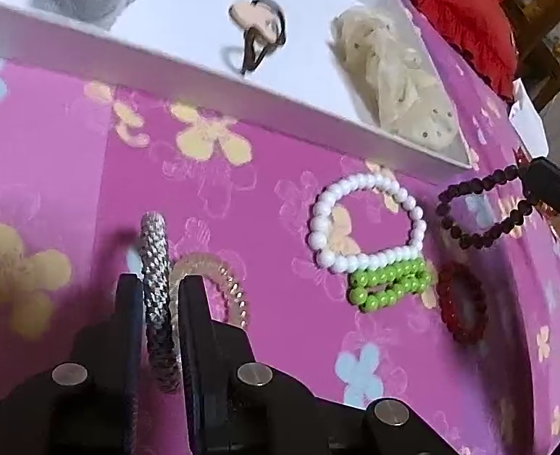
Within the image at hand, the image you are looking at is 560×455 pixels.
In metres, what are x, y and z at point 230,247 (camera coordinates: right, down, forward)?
(-0.021, 0.009, 0.195)

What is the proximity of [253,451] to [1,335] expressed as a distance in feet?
0.329

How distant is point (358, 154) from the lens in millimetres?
281

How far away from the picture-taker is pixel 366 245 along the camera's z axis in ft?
0.848

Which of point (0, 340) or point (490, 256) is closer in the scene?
point (0, 340)

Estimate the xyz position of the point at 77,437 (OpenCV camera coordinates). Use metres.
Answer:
(-0.031, 0.036, 0.063)

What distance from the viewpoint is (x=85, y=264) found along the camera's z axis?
0.494 ft

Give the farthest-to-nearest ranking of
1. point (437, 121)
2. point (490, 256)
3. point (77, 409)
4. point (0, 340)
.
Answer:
point (490, 256)
point (437, 121)
point (0, 340)
point (77, 409)

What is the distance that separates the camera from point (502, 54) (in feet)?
1.960

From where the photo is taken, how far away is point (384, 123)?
30.4 cm

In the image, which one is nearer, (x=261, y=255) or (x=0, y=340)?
(x=0, y=340)

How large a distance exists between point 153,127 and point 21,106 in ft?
0.198

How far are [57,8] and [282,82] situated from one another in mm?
144

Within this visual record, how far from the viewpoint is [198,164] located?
0.658 feet

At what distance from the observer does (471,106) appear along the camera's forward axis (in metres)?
0.501

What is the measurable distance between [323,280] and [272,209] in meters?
0.044

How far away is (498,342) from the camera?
0.336 metres
